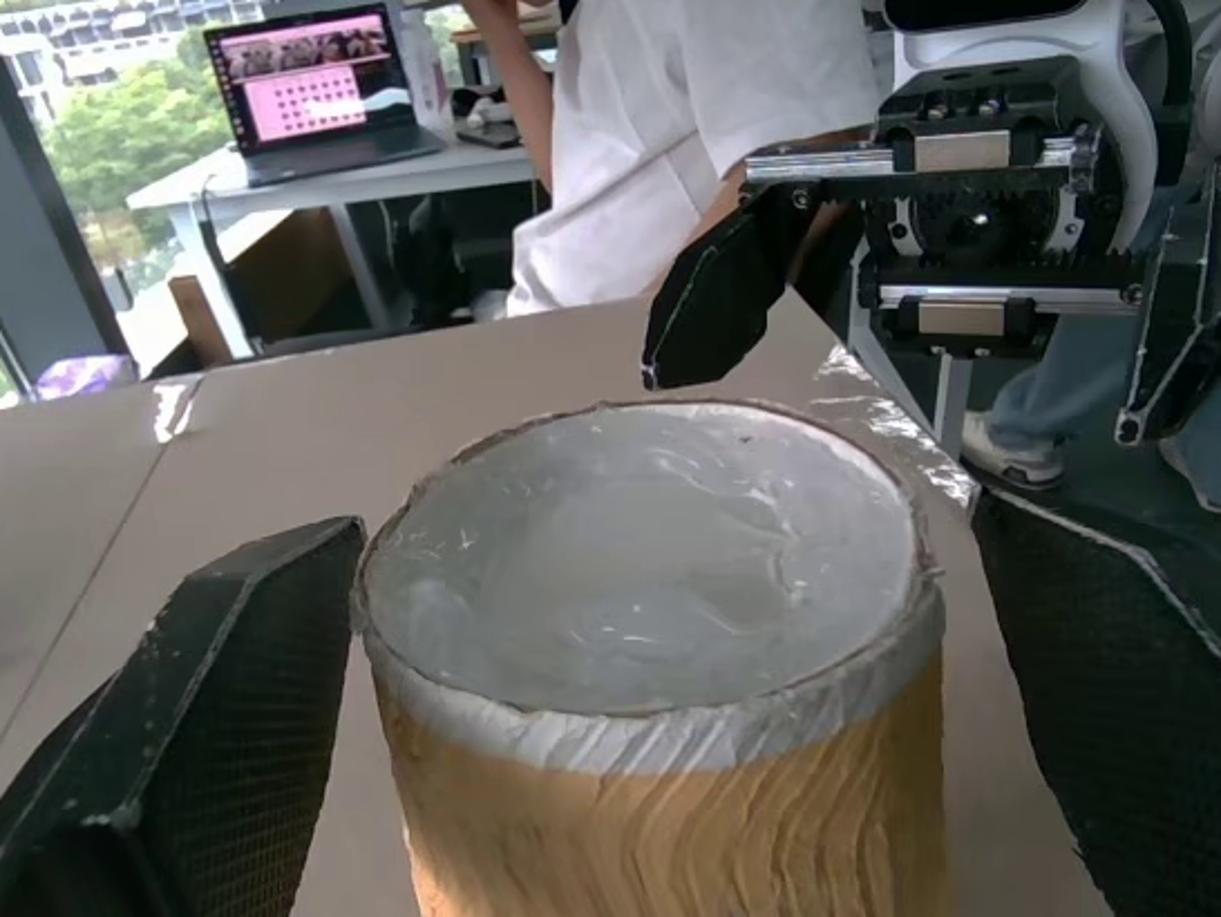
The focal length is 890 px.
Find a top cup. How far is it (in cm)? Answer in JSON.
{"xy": [656, 687], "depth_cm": 6.9}
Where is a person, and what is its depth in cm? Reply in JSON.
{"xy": [701, 110], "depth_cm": 75.4}
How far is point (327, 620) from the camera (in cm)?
9.2
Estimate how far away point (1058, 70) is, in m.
0.17
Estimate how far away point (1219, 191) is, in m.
0.16
